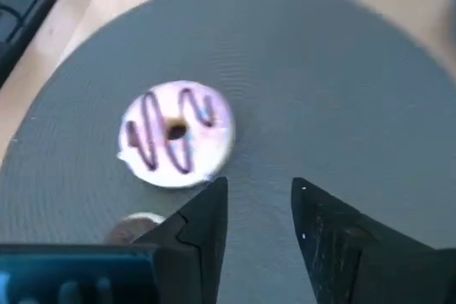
Does the sprinkled donut seen at 176,130 measure wider than 20 cm across? No.
In three-dimensional space, how far apart are the grey plate seen at 355,122 and the sprinkled donut seen at 176,130? (in centimeters) 13.6
Could you estimate how far the sprinkled donut seen at 176,130 is from the camera? (in centimeters) 20.0
